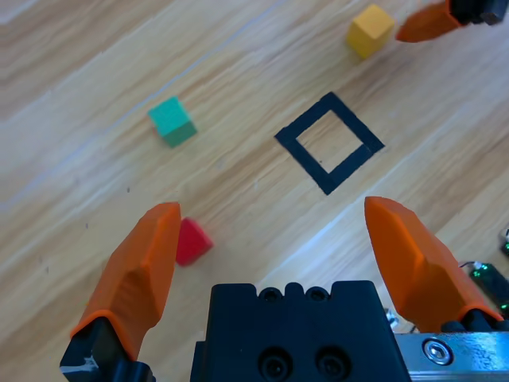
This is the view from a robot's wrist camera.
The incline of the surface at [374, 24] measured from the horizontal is 1 deg.
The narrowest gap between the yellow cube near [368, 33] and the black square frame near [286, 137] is 0.06 m.
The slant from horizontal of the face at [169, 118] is 0 deg.
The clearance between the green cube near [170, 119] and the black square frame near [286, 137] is 0.10 m.
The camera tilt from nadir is 13 deg.
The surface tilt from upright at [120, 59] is 90 deg.
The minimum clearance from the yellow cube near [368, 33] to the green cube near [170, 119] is 0.24 m.
